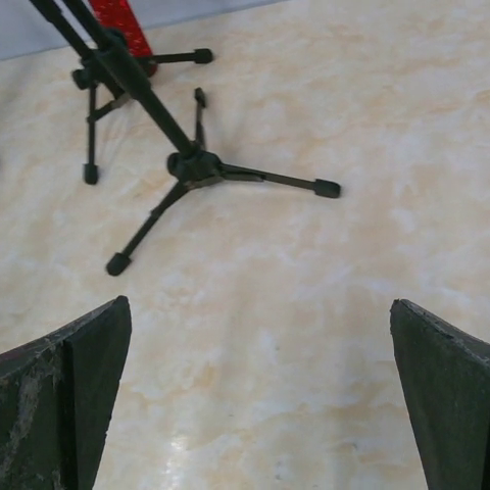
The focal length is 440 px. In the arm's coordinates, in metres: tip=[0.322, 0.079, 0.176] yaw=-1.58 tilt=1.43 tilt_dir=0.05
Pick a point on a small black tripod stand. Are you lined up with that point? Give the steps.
Small black tripod stand: pixel (92, 76)
Spot straight below the gripper: (351, 408)
Offset right in the image ≈ -0.225 m
Offset up in the image ≈ 0.332 m
Image right, in the arm's axes = (cos(yaw), sin(yaw)) = (cos(-1.58), sin(-1.58)) = (-0.009, -1.000)
Image up, in the arm's axes = (-sin(yaw), cos(yaw)) = (1.000, -0.009)
Move = offset right × image right + offset up × image up = -0.225 × (-0.009, -1.000) + 0.332 × (1.000, -0.009) = (0.334, 0.222) m
Target = tip + move = (0.322, 0.079) + (0.334, 0.222) = (0.656, 0.301) m
Distance to move = √(0.334² + 0.222²) = 0.401 m
Lined up (within 0.02 m)? 0.401 ≥ 0.02, so no
